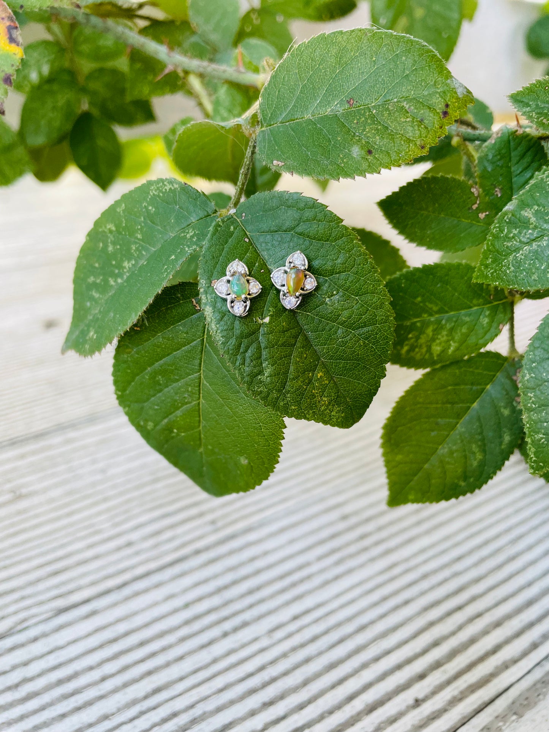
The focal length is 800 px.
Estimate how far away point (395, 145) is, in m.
0.140
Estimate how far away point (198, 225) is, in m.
0.156
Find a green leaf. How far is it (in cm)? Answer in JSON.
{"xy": [311, 334], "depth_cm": 14.1}
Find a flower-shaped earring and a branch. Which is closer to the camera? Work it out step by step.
Flower-shaped earring: at (293, 280), depth ≈ 13.8 cm
Branch: at (161, 49), depth ≈ 21.0 cm
Depths: 13.8 < 21.0
Closer to the camera: flower-shaped earring
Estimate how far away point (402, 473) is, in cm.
17.7
